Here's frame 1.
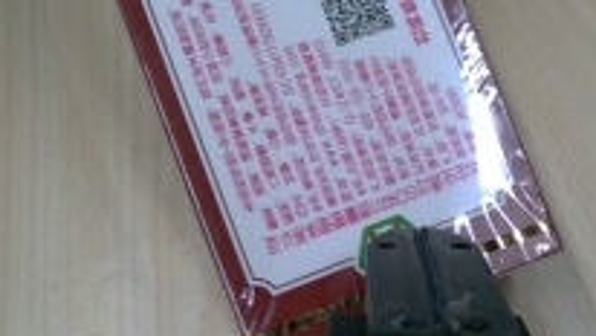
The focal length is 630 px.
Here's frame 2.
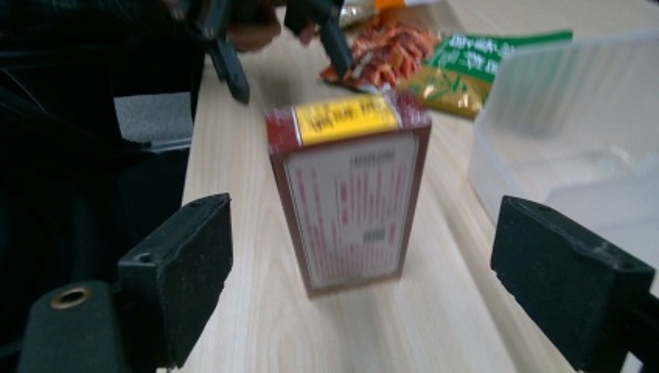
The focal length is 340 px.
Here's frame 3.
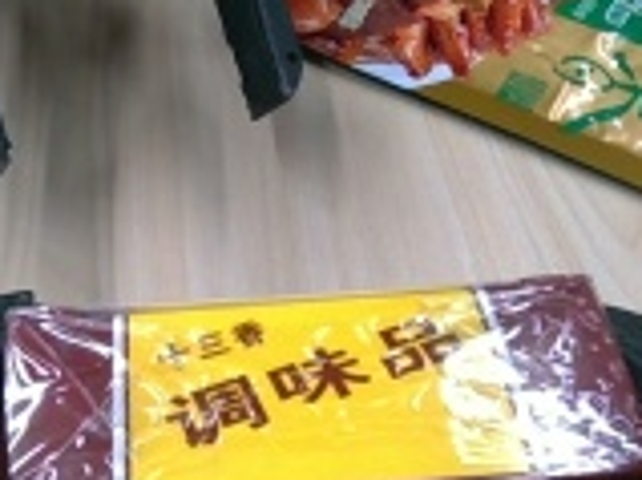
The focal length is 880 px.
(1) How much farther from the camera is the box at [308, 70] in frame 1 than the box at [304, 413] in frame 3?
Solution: 48mm
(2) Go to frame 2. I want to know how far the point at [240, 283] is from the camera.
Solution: 215mm
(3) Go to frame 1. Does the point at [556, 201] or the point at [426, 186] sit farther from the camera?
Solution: The point at [556, 201]
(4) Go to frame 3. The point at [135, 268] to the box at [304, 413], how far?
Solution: 186mm
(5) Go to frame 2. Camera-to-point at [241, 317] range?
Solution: 200mm
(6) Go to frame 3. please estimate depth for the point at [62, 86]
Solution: 296mm
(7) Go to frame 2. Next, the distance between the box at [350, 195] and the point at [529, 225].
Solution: 70mm
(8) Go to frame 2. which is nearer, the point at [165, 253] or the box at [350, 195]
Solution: The point at [165, 253]
